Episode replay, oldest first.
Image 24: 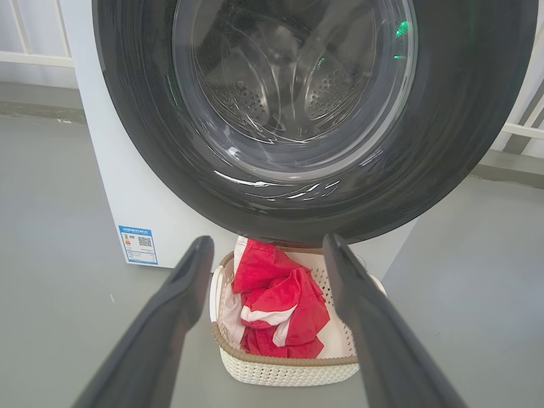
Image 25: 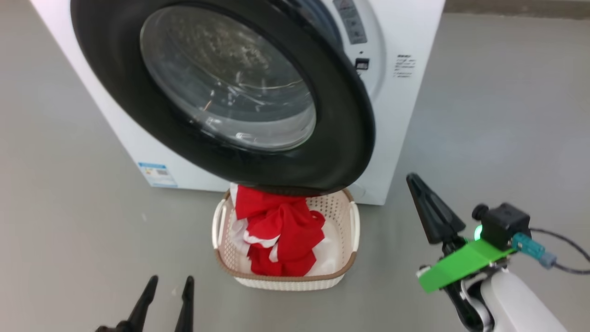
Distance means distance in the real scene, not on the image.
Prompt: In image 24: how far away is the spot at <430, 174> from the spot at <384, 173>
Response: 0.059 m

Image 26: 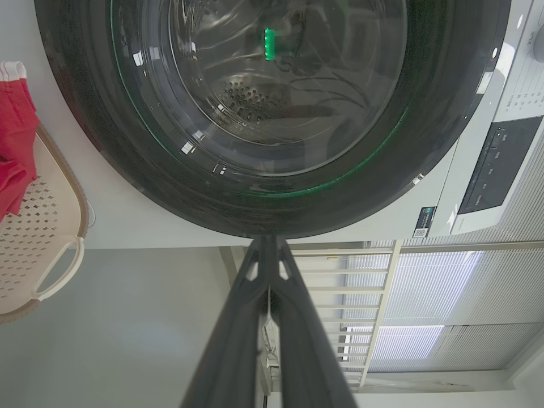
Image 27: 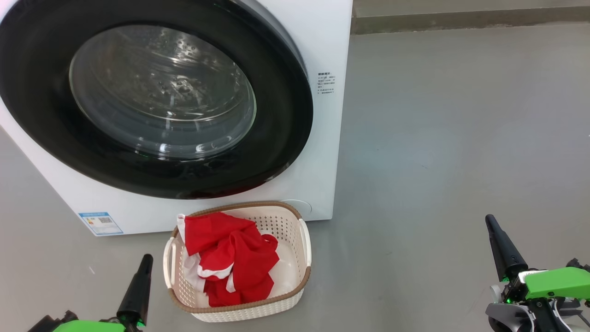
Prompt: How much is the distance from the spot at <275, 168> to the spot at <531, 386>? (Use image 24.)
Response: 0.664 m

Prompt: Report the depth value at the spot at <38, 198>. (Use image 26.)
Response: 0.402 m

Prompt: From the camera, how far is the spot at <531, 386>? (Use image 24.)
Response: 0.525 m

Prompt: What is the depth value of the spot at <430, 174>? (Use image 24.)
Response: 0.345 m

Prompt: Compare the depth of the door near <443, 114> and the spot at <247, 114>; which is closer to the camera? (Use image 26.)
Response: the door near <443, 114>

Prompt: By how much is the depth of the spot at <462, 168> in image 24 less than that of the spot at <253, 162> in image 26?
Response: 0.079 m

